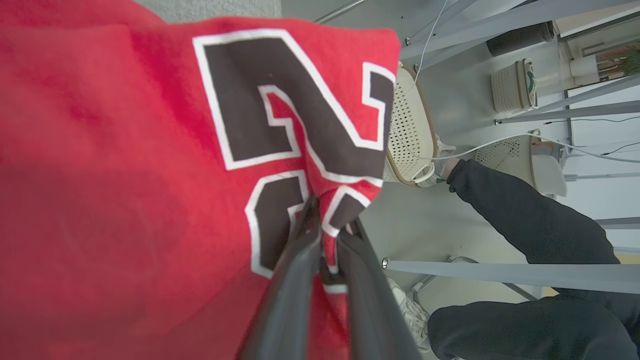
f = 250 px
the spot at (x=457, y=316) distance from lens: 657 mm.
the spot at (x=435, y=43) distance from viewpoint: 675 mm.
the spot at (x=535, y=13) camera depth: 502 mm.
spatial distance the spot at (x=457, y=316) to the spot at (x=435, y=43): 757 mm.
